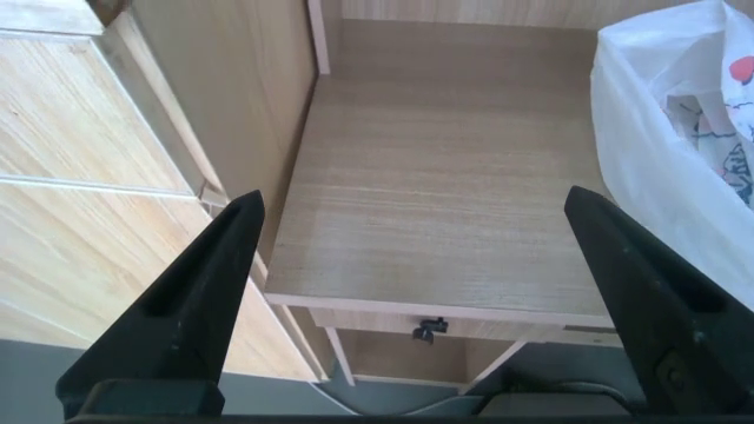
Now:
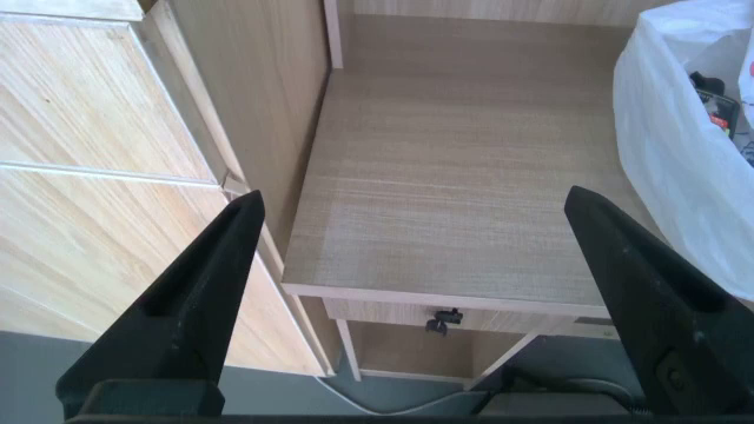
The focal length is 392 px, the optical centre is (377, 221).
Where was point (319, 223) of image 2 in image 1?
[304, 231]
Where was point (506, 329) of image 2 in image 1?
[494, 336]
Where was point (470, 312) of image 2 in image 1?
[456, 321]
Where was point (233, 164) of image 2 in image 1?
[211, 175]
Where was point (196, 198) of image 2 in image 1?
[174, 209]
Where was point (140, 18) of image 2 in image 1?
[100, 32]
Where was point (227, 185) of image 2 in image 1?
[205, 196]
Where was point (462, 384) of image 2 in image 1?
[457, 389]
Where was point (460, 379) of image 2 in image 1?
[454, 384]
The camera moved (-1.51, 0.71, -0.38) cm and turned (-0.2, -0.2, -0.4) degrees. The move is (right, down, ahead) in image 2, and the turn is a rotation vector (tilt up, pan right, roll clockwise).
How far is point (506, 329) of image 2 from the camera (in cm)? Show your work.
Match in image 1: (494, 336)
Lens distortion: small
With the camera's turn undone = (494, 336) rotated by (0.2, 0.2, 0.4) degrees = (495, 335)
Parallax in x = 495 - 506 = -11 px
Pixels from centre = 495 - 377 = 118 px
Depth = (focal length · move right - pixels from centre · move ahead) / parallax = (392 · (-1.51) - 118 · (-0.38)) / (-11) = (-591.92 - (-44.84)) / (-11) = -547.08 / (-11) = 49.7 cm
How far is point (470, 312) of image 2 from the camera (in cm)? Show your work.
Match in image 1: (456, 321)
Lens distortion: small
With the camera's turn undone = (456, 321) rotated by (0.2, 0.2, 0.4) degrees = (457, 320)
Parallax in x = 457 - 470 = -13 px
Pixels from centre = 457 - 377 = 80 px
Depth = (focal length · move right - pixels from centre · move ahead) / parallax = (392 · (-1.51) - 80 · (-0.38)) / (-13) = (-591.92 - (-30.4)) / (-13) = -561.52 / (-13) = 43.2 cm
